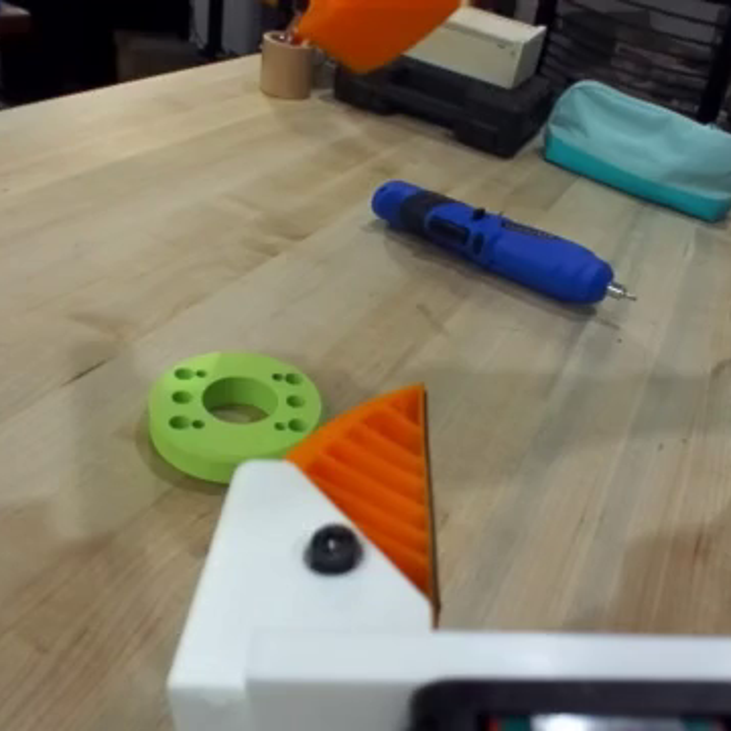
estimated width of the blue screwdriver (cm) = 4.3
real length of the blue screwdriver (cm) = 22.6
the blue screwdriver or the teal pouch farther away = teal pouch
